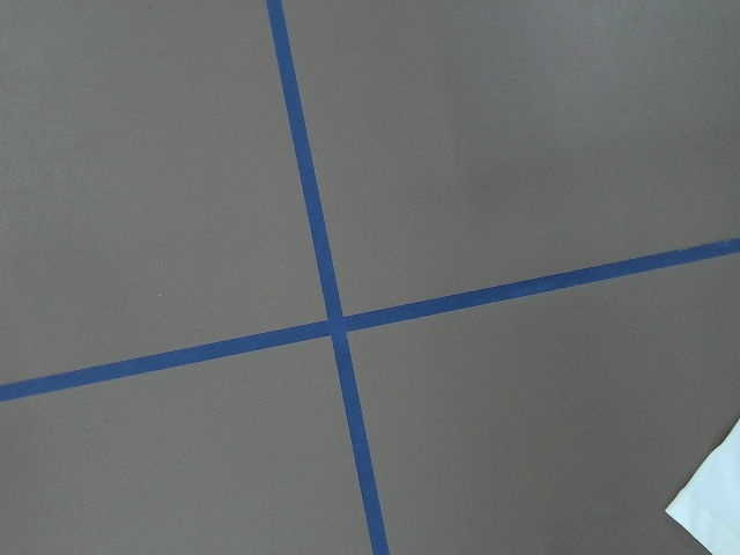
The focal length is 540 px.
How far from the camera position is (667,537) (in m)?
0.35

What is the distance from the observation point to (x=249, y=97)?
363 mm

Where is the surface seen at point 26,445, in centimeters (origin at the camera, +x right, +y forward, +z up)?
(-22.0, 34.2, -10.5)

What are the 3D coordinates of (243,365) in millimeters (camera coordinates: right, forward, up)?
(-83, 350, -56)

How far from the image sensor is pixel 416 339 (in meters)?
0.36

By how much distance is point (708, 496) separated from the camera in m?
0.35

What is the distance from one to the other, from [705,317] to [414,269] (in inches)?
7.91

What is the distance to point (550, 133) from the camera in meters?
0.37

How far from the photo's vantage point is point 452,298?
1.175 ft

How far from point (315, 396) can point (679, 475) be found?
247 mm

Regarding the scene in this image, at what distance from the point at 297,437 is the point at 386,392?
64 mm

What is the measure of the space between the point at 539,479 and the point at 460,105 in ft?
0.84

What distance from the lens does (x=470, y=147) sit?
0.37 meters

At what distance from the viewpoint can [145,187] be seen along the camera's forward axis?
1.167 ft

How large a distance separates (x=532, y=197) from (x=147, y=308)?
0.874 feet

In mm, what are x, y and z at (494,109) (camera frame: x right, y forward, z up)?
(85, 369, 118)

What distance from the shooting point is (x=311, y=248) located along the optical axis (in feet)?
1.17

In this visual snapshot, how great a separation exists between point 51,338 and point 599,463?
366 mm
